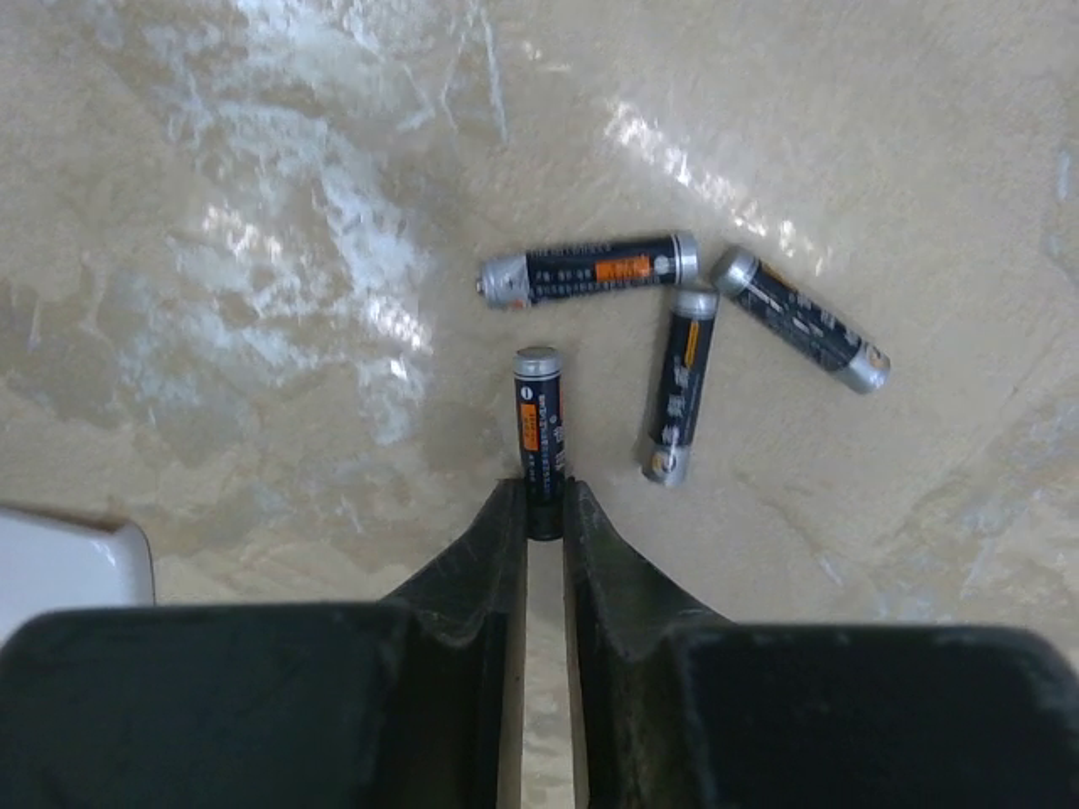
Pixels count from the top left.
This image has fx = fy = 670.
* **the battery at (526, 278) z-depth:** 13 cm
